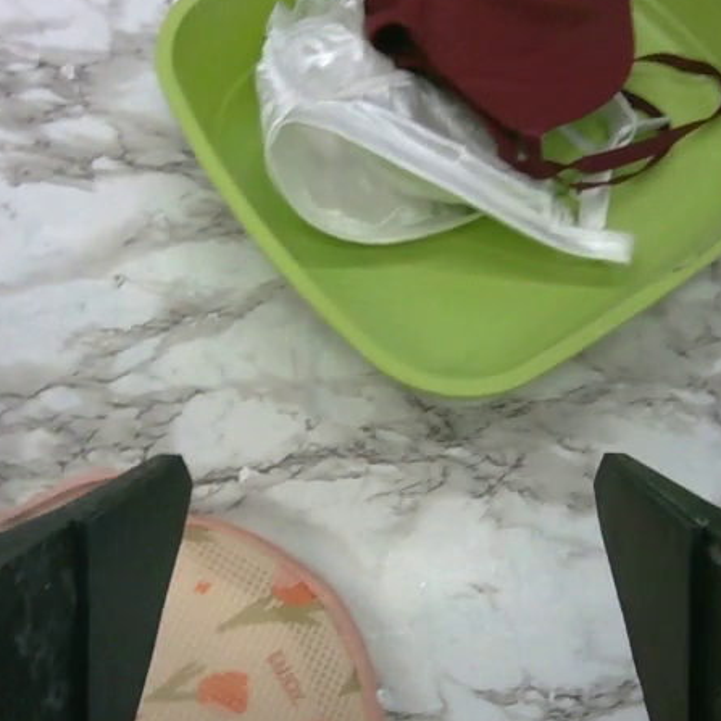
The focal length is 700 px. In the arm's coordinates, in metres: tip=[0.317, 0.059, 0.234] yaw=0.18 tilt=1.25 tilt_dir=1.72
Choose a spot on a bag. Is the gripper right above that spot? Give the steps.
Bag: at (526, 49)
Where the gripper would land: (362, 574)
Error right in the picture ≈ 0.088 m
Error up in the picture ≈ 0.290 m
Picture right, in the arm's axes = (cos(yaw), sin(yaw)) = (cos(0.18), sin(0.18)) = (0.984, 0.179)
Picture up, in the arm's axes = (-sin(yaw), cos(yaw)) = (-0.179, 0.984)
Move = error right × picture right + error up × picture up = 0.088 × (0.984, 0.179) + 0.290 × (-0.179, 0.984) = (0.035, 0.301) m
New position = tip + move = (0.317, 0.059) + (0.035, 0.301) = (0.352, 0.360) m
Distance to move = √(0.035² + 0.301²) = 0.303 m
Lined up (within 0.02 m)? 0.303 ≥ 0.02, so no
